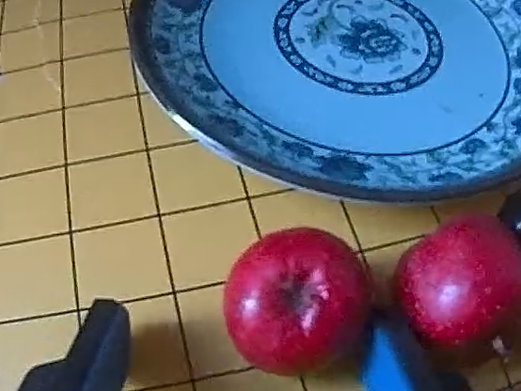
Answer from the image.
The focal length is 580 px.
> Determine the physical width of the red apple at (x=298, y=295). Write numbers in words.
Three centimetres
> Do you think the blue-patterned plate at (x=350, y=49) or the red apple at (x=298, y=295) is closer to the camera?
The red apple
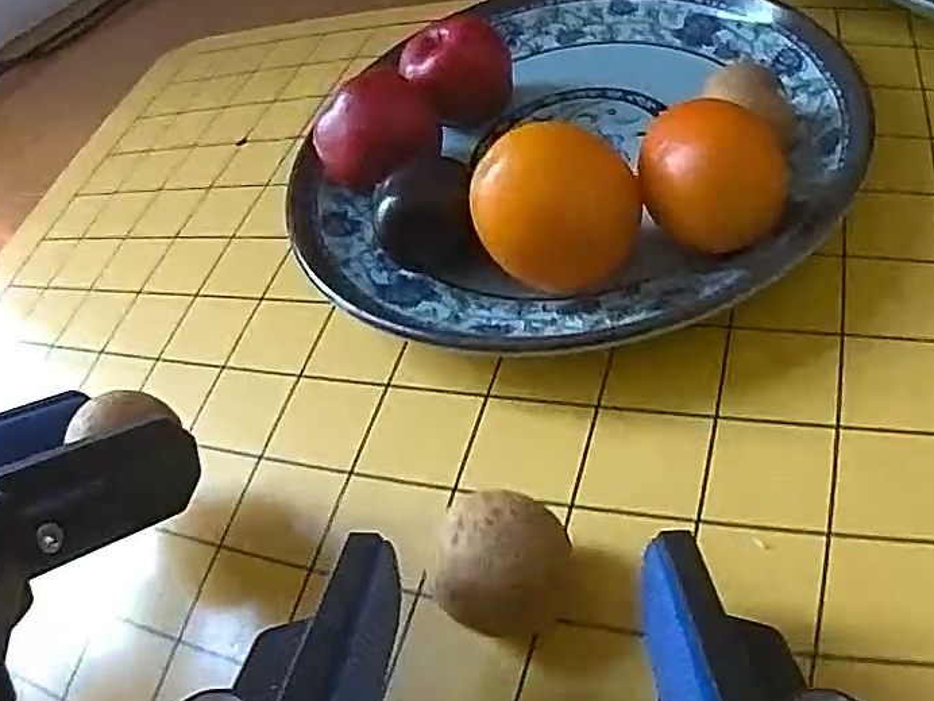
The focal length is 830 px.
> Determine the physical width of the small brown fruit at (x=504, y=553). Write numbers in words.
Two centimetres
> Do you think the blue-patterned fruit plate at (x=608, y=53) or the small brown fruit at (x=504, y=553) is closer to the camera?
The small brown fruit
